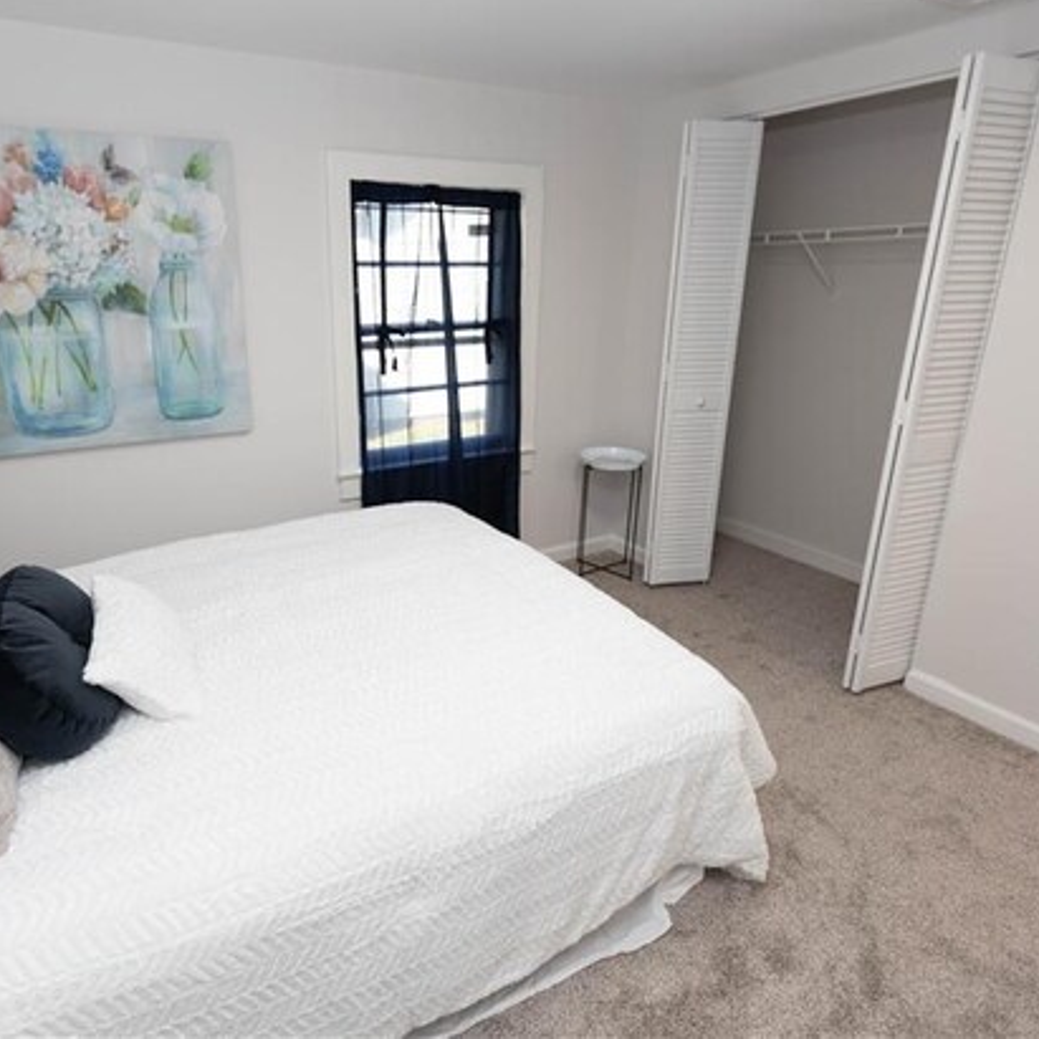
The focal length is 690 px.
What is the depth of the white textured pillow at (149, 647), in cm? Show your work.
Endpoints: (142, 585), (142, 714)
Actual size ~ 28.9 cm
Apparent size = 714 - 585 = 129 px
Depth = focal length * actual size / apparent size = 690 * 28.9 / 129 = 154.6 cm
